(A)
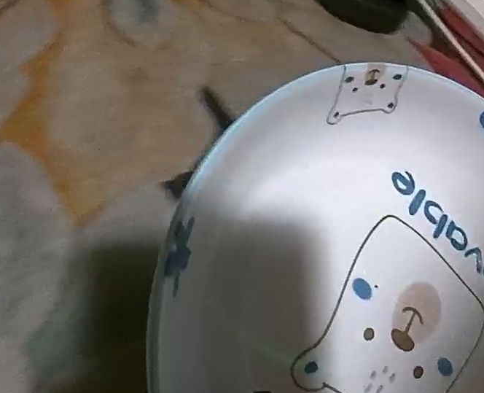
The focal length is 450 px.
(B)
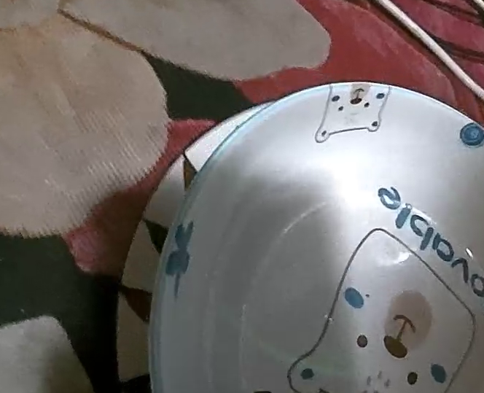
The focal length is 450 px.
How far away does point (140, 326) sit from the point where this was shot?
around 4.6 in
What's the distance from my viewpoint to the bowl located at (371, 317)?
around 5.7 in
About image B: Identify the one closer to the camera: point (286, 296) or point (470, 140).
point (286, 296)
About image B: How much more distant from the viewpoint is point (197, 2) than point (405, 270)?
around 3.0 in
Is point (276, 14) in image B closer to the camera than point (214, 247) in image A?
no
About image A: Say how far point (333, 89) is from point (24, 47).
around 7.4 in
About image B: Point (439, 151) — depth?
around 6.4 in
